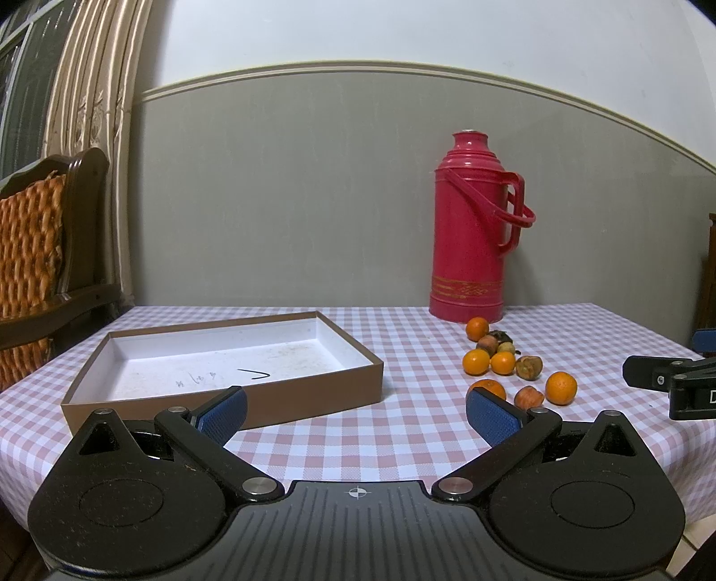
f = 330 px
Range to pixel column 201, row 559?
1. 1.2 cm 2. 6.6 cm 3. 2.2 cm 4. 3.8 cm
4. 3.8 cm
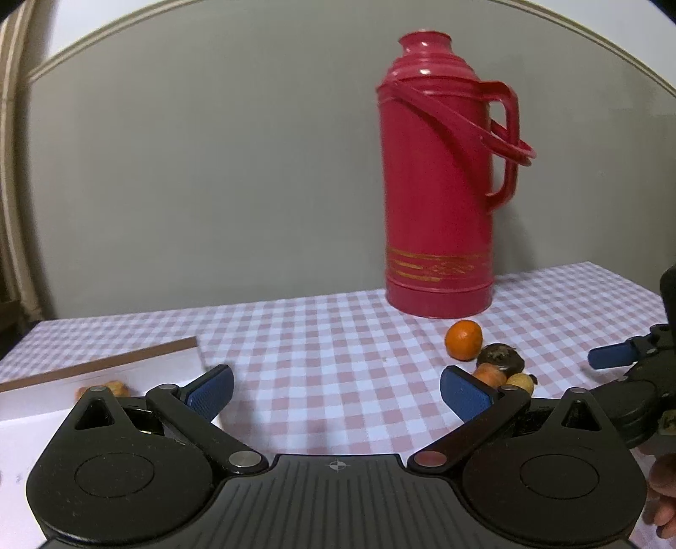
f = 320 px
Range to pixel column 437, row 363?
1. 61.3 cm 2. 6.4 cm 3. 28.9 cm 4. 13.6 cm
3. 28.9 cm
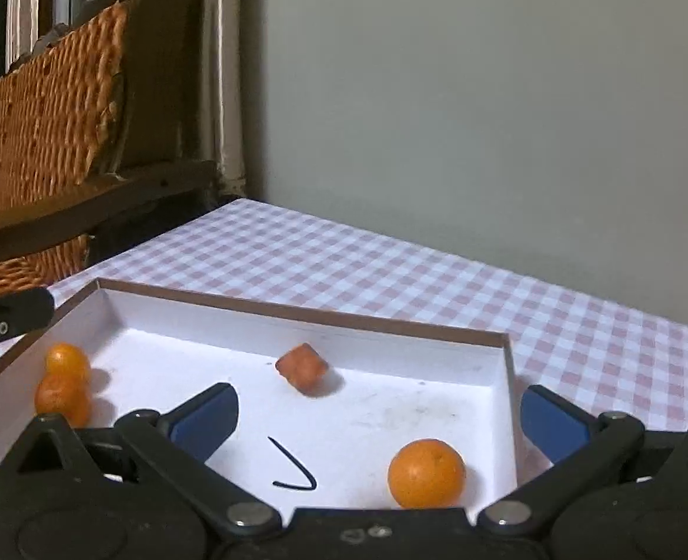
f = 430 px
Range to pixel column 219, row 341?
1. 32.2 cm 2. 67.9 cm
1. 32.2 cm
